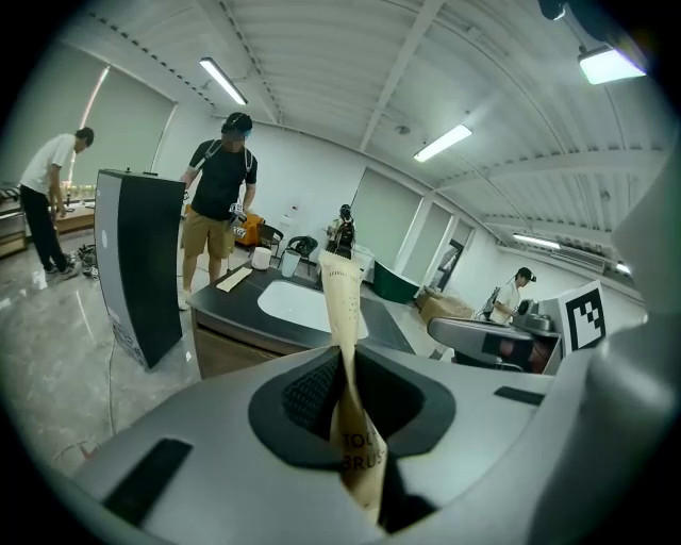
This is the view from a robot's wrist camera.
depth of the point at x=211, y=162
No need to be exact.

around 0.81 m

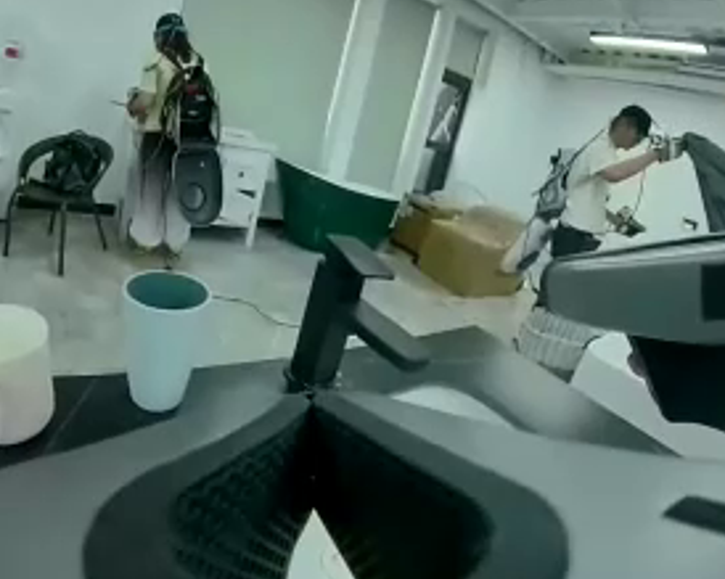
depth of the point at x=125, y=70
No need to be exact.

around 2.15 m

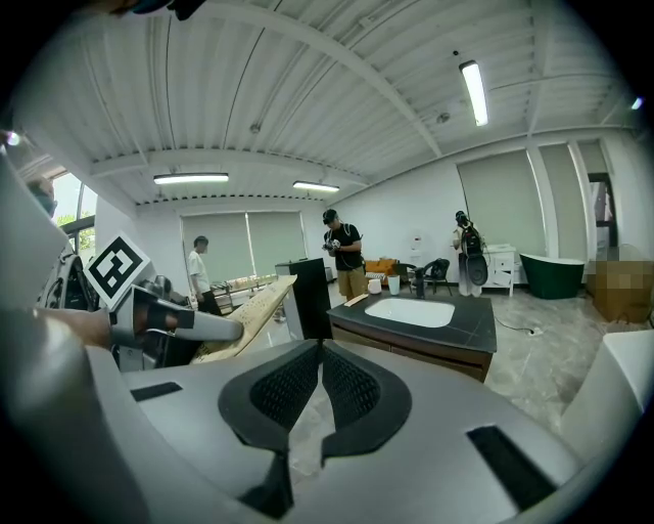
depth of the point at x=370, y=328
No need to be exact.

around 0.65 m

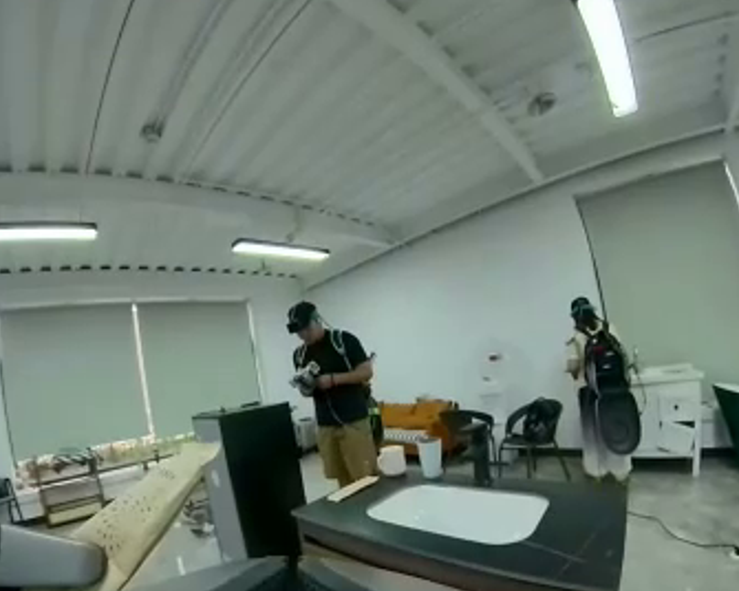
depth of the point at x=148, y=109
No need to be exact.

around 1.70 m

